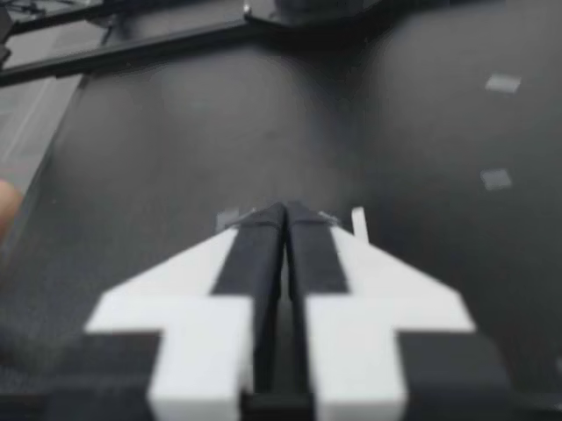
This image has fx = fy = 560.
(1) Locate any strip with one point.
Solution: [357, 220]
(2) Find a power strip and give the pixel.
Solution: I'd need a view that shows the power strip, and this one doesn't.
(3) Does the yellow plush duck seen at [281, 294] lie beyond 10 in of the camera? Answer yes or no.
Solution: This image doesn't seem to have a yellow plush duck in it.
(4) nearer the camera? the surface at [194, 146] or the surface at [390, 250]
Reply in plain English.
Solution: Between the surface at [194, 146] and the surface at [390, 250], the one more in the foreground is the surface at [390, 250].
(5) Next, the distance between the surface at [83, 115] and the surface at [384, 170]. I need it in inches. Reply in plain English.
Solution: The actual distance between the surface at [83, 115] and the surface at [384, 170] is close to 14.5 in.
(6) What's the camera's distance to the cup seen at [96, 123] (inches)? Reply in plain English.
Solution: I can't spot any cup.
